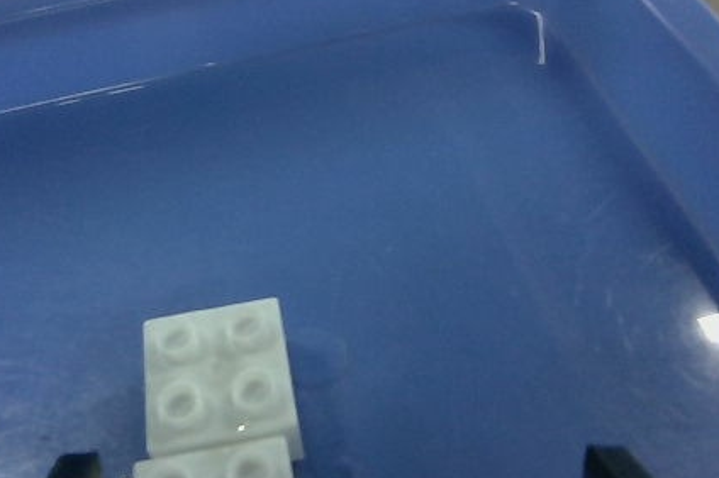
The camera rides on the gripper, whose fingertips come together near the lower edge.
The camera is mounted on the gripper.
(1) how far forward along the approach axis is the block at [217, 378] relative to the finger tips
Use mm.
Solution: 15 mm
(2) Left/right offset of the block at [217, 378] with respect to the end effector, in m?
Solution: 0.026 m left
